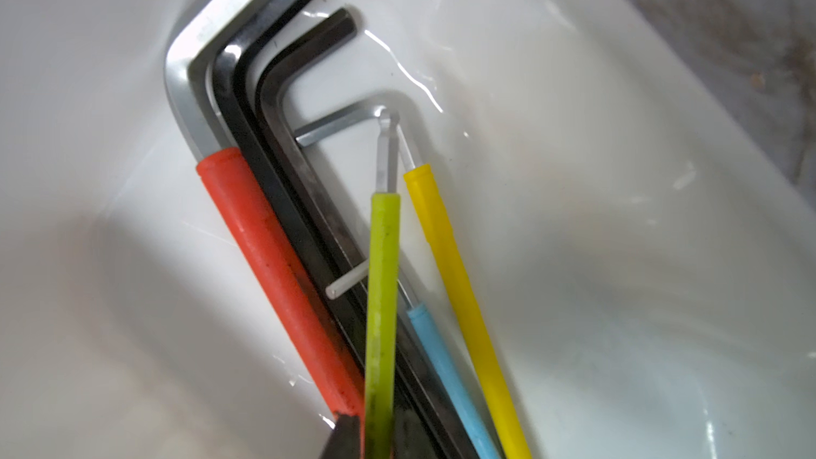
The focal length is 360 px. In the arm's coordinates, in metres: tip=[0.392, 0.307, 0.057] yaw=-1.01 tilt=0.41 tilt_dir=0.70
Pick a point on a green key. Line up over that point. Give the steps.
Green key: at (383, 295)
Going straight down, the gripper lands at: (380, 432)
Error right in the image ~ 0.001 m
Error up in the image ~ 0.036 m
Image right, in the arm's axes = (cos(yaw), sin(yaw)) = (cos(-1.01), sin(-1.01)) = (0.532, -0.847)
Image up, in the arm's axes = (-sin(yaw), cos(yaw)) = (0.847, 0.532)
Move = error right * image right + error up * image up = 0.001 * (0.532, -0.847) + 0.036 * (0.847, 0.532) = (0.031, 0.018) m
New position = tip + move = (0.392, 0.307) + (0.031, 0.018) = (0.423, 0.325) m
Distance to move = sqrt(0.031**2 + 0.018**2) = 0.036 m
Lined up already (within 0.02 m)? 0.036 >= 0.02, so no
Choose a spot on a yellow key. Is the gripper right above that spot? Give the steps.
Yellow key: at (462, 295)
Going straight down, the gripper lands at: (380, 432)
Error right in the image ~ 0.025 m
Error up in the image ~ 0.028 m
Image right, in the arm's axes = (cos(yaw), sin(yaw)) = (cos(-1.01), sin(-1.01)) = (0.532, -0.847)
Image up, in the arm's axes = (-sin(yaw), cos(yaw)) = (0.847, 0.532)
Move = error right * image right + error up * image up = 0.025 * (0.532, -0.847) + 0.028 * (0.847, 0.532) = (0.037, -0.006) m
New position = tip + move = (0.392, 0.307) + (0.037, -0.006) = (0.429, 0.301) m
Distance to move = sqrt(0.037**2 + (-0.006)**2) = 0.037 m
Lined up (within 0.02 m)? 0.037 >= 0.02, so no
